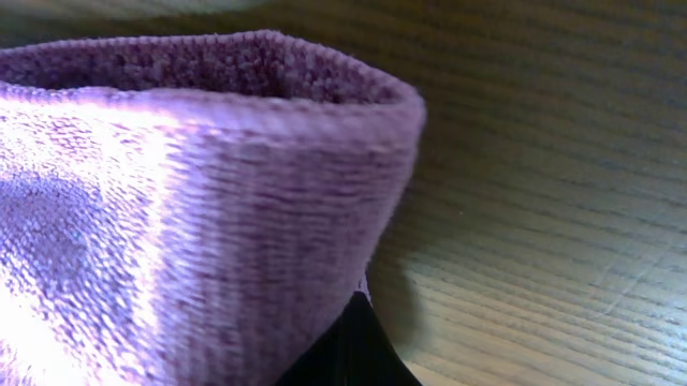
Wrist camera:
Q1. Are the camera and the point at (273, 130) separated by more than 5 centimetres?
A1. yes

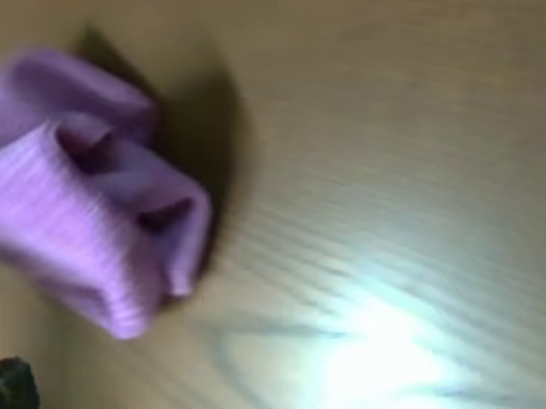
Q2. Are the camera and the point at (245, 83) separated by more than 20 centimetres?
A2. yes

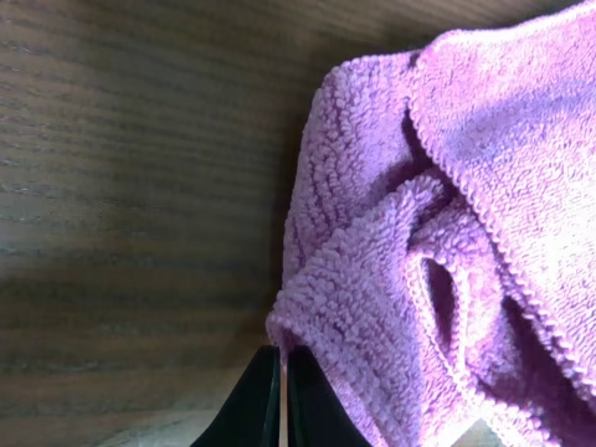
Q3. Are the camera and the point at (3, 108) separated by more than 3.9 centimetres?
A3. yes

